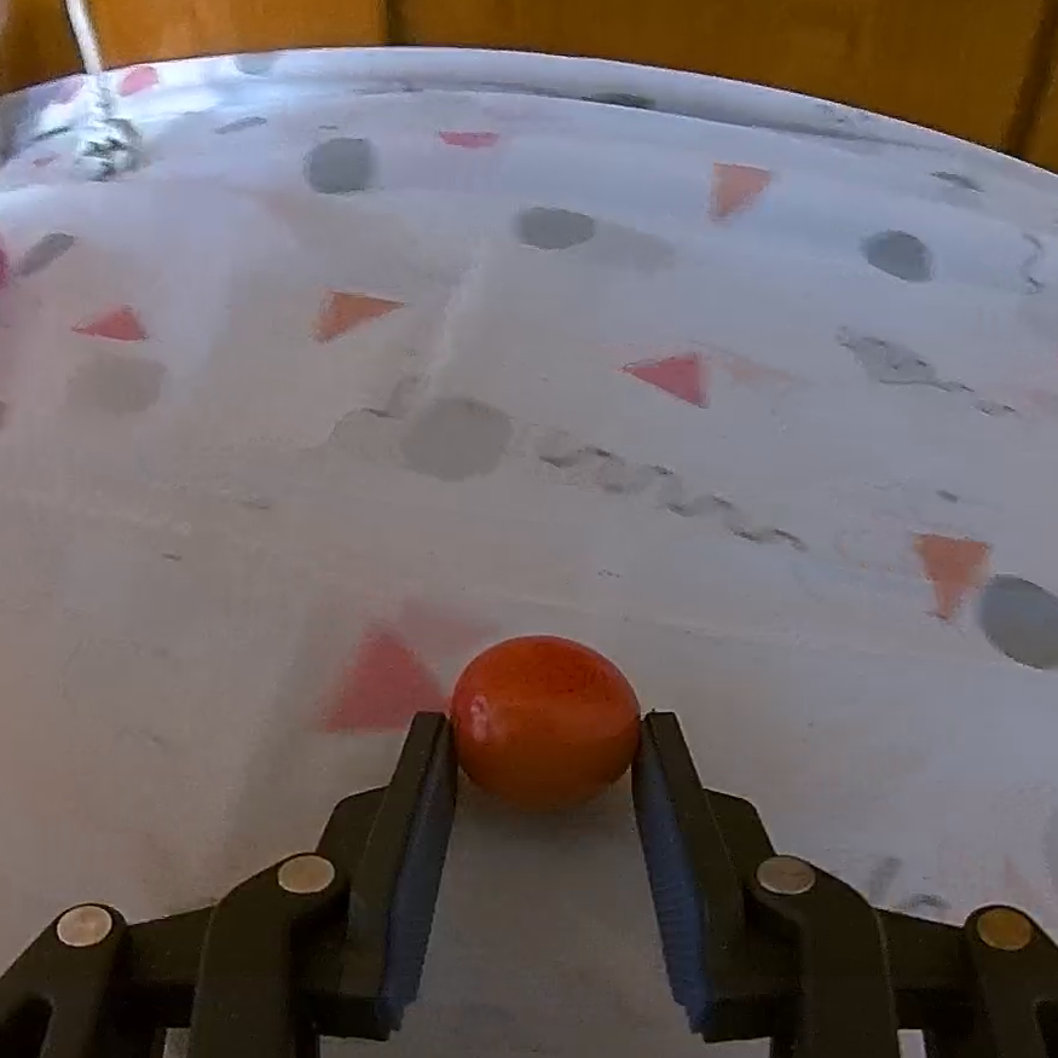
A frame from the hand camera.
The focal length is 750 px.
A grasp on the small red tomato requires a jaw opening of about twenty-nine millimetres.
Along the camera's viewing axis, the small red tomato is one hundred ten millimetres out.
